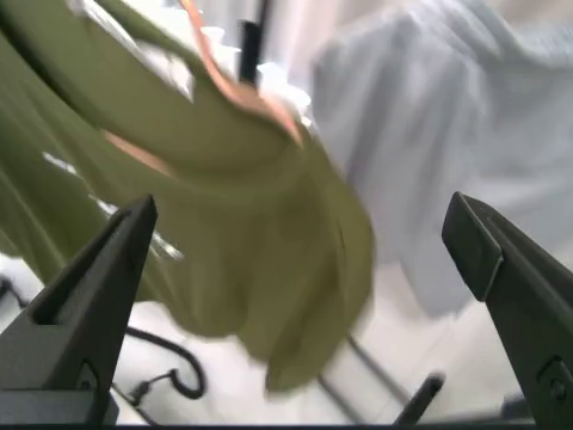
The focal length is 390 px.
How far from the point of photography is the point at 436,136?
0.41 meters

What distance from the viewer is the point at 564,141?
449 millimetres

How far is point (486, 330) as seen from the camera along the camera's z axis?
126.3cm

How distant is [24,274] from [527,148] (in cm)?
120.2

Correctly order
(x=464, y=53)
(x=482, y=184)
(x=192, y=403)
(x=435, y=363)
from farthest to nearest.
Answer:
(x=435, y=363), (x=192, y=403), (x=482, y=184), (x=464, y=53)

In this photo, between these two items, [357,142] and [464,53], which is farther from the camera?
[357,142]

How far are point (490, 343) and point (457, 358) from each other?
0.14 m

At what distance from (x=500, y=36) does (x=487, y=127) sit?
12.3cm

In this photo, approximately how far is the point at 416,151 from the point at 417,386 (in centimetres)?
91.7

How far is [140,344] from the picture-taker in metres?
1.02

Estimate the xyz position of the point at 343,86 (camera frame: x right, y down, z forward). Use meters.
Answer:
(0.054, -0.123, 0.370)

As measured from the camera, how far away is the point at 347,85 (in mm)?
367

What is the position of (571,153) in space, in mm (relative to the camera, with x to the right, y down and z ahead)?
(339, -73, 466)

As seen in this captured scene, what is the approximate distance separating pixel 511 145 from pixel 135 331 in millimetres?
979

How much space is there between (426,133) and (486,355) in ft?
3.53

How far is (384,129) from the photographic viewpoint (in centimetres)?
39.8

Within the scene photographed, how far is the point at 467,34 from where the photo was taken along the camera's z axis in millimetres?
320

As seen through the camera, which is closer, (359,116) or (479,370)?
(359,116)

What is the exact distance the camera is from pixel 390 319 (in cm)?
121.2

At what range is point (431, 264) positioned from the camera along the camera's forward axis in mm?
669

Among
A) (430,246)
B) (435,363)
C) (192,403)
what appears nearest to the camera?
(430,246)

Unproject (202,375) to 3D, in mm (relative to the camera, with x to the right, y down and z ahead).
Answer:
(-226, 426, 1011)

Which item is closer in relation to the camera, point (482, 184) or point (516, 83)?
point (516, 83)
